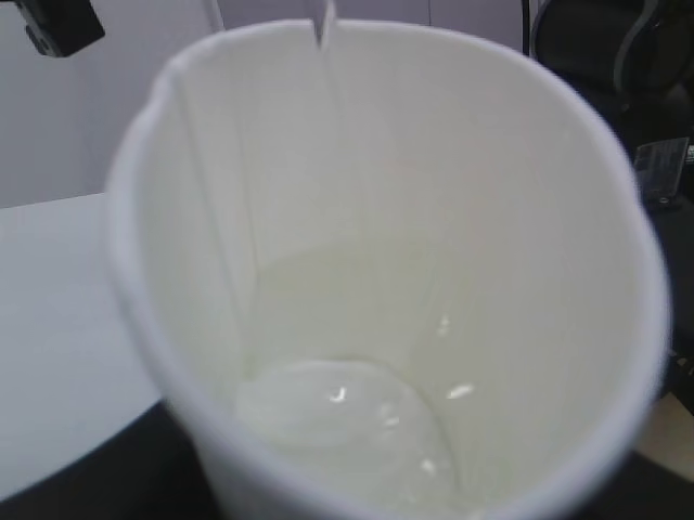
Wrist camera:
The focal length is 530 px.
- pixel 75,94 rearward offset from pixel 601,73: 278 millimeters.
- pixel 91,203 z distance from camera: 611 millimeters.
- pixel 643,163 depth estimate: 371 millimeters.
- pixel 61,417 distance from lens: 386 millimeters.
